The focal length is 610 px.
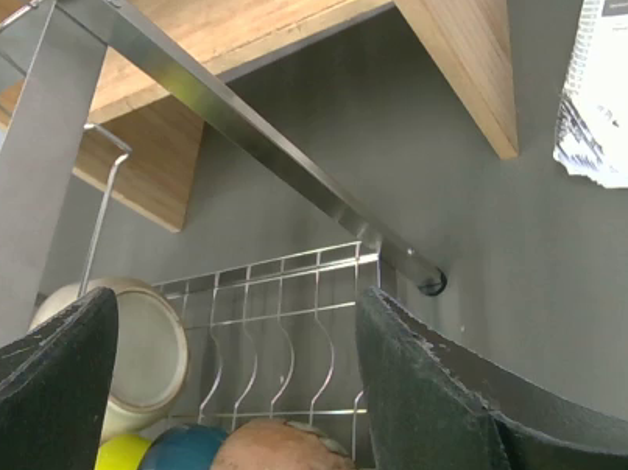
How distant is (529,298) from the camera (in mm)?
465

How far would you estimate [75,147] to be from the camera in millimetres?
232

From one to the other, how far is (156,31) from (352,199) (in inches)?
7.06

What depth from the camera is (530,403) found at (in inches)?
3.30

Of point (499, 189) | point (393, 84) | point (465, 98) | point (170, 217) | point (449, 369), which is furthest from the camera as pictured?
point (170, 217)

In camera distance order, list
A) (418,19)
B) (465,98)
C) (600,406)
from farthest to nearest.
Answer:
(465,98), (600,406), (418,19)

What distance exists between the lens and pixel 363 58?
0.667 m

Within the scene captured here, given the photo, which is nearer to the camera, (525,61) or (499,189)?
(499,189)

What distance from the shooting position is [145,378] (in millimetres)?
501

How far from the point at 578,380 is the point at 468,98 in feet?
0.679

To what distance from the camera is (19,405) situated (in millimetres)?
79

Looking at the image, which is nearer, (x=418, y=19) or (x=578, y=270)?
(x=418, y=19)

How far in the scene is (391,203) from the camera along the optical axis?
56.6 cm

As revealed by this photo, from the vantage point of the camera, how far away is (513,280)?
1.563 ft

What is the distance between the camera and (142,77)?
48.2 cm

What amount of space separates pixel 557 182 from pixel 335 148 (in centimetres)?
22.4

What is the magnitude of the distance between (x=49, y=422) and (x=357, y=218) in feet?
1.074

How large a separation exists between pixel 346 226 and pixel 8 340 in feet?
0.856

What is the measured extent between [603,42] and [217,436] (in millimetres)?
418

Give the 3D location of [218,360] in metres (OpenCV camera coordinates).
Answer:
(-0.093, 0.121, 0.591)

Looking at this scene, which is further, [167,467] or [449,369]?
[167,467]

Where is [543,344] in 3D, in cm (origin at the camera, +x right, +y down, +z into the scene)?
(15.9, 7.6, 44.6)

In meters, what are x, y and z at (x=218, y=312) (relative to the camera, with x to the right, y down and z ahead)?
(-0.098, 0.079, 0.624)
